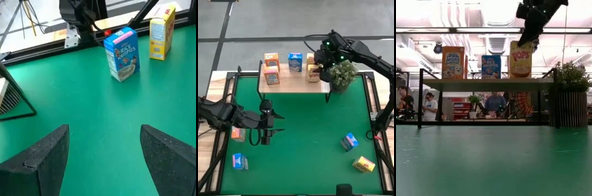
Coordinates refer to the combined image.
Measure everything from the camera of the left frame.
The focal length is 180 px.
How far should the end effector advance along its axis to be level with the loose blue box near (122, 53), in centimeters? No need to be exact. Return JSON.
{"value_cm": 35}
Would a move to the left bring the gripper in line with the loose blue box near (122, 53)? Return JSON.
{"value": false}
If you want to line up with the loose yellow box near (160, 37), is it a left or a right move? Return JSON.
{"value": "right"}
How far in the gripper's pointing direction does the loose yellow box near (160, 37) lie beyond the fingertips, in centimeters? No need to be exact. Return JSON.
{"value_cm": 39}
